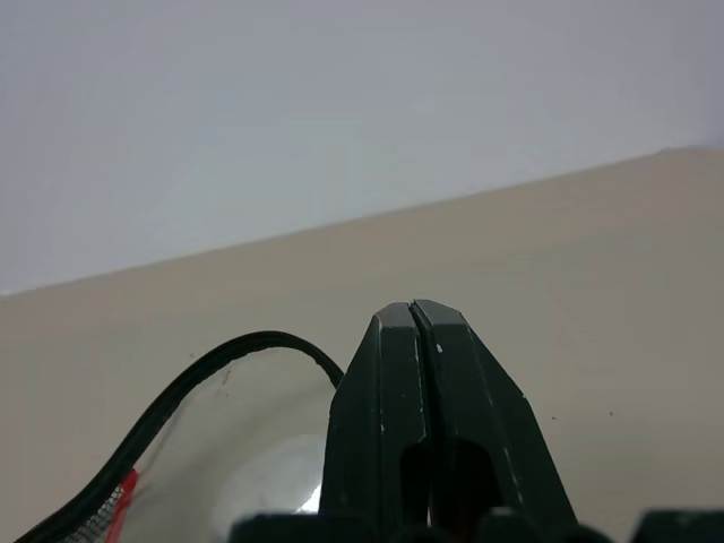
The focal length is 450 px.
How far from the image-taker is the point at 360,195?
0.593 m

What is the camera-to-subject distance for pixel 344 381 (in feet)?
0.235

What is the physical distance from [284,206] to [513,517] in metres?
0.582

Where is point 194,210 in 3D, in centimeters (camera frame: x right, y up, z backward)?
(-23.0, 8.6, -62.4)

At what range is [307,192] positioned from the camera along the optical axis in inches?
23.54

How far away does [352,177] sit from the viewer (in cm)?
58.3

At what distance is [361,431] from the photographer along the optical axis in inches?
2.43

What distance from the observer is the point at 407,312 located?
0.086m

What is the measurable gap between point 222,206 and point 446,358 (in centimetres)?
59.2

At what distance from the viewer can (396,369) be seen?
6.9cm

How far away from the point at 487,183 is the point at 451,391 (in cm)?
55.0

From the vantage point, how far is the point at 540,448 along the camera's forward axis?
6.1cm

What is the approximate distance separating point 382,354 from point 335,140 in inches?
20.64

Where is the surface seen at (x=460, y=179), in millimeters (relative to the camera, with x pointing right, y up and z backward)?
(133, 120, -575)

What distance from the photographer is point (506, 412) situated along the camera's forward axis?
0.210ft

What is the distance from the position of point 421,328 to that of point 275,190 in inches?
21.52

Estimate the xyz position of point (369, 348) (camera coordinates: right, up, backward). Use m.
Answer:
(0.002, -0.013, -0.076)
